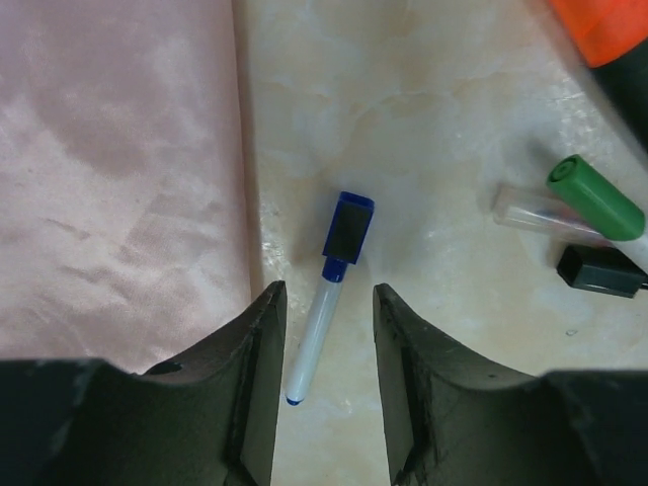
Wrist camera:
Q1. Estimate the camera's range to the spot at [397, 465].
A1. Depth: 94 millimeters.

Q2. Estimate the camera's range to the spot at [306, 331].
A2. Depth: 172 millimeters.

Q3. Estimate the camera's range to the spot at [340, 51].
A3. Depth: 126 millimeters.

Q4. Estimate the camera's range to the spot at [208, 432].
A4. Depth: 57 millimeters.

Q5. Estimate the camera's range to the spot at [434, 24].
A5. Depth: 120 millimeters.

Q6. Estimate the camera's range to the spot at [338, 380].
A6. Depth: 184 millimeters.

